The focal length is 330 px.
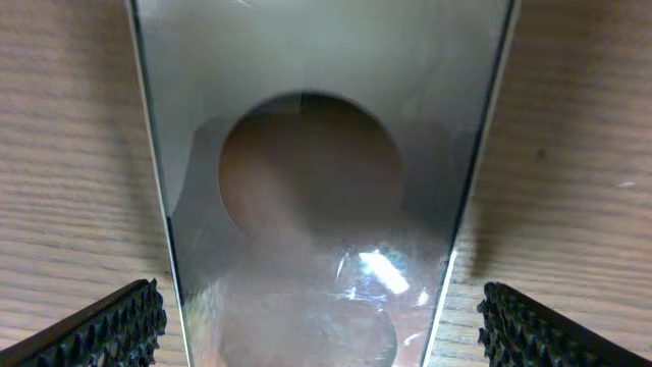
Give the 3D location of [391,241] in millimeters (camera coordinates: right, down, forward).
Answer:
(19, 17, 97)

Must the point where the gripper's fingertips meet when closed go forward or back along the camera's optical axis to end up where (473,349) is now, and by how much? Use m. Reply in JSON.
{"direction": "forward", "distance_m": 0.019}

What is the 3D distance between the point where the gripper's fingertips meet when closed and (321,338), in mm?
27

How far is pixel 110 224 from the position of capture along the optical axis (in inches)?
3.81

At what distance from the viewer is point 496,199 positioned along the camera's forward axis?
0.09m

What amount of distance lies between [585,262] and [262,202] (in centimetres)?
9.8

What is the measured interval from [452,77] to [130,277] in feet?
0.36

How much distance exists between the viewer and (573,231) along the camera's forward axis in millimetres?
94

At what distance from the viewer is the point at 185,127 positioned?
0.08 meters

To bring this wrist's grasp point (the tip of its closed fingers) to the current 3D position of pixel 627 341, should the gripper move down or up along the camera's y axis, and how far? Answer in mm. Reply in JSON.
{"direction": "down", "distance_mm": 19}

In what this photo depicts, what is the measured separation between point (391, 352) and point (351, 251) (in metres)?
0.04

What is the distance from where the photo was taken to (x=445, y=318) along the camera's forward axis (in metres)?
0.11

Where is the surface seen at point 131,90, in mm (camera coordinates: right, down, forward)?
(-48, -23, 81)

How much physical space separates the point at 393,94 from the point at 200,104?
4.8 centimetres

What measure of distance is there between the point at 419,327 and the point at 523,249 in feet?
0.14

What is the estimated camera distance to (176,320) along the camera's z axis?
11.2 centimetres

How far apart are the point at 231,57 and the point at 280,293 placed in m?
0.07

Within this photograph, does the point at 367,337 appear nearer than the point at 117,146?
No

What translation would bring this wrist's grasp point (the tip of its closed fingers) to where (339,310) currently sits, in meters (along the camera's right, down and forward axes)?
(0.005, 0.008, 0.013)

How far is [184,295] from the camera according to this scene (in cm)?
10.7

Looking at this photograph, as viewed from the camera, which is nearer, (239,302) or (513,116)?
(513,116)

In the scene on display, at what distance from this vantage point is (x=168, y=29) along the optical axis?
0.07 metres

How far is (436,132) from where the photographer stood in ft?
0.27

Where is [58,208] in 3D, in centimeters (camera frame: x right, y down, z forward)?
(-7.8, 0.7, 9.5)

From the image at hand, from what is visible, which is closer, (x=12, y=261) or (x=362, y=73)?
(x=362, y=73)
